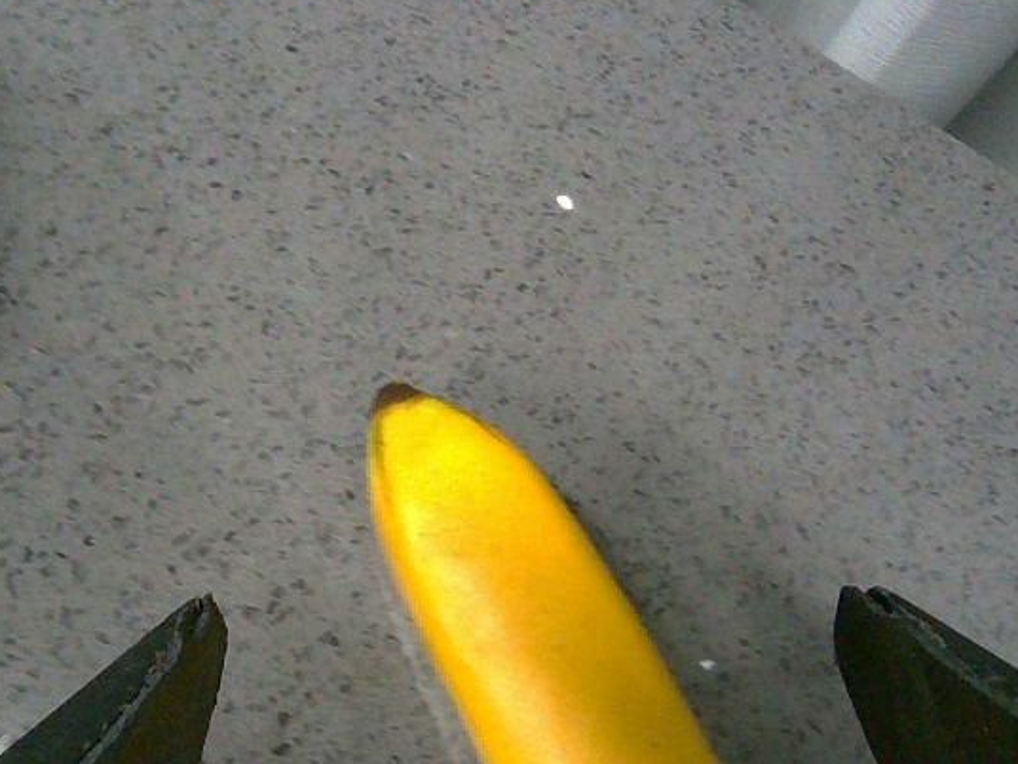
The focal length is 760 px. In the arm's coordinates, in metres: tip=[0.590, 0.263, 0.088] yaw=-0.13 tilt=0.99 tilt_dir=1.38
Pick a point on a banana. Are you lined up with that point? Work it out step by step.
Banana: at (540, 641)
Going straight down, the gripper lands at: (485, 636)
Error right in the picture: about 0.008 m
Error up in the picture: about 0.000 m
Picture right, in the arm's axes = (cos(yaw), sin(yaw)) = (cos(-0.13), sin(-0.13)) = (0.992, -0.130)
Picture up, in the arm's axes = (-sin(yaw), cos(yaw)) = (0.130, 0.992)
Move = error right * picture right + error up * picture up = 0.008 * (0.992, -0.130) + 0.000 * (0.130, 0.992) = (0.008, -0.001) m
Target = tip + move = (0.590, 0.263) + (0.008, -0.001) = (0.598, 0.262) m
Length of the move = sqrt(0.008^2 + (-0.001)^2) = 0.008 m
Lined up (within 0.02 m)? 0.008 < 0.02, so yes
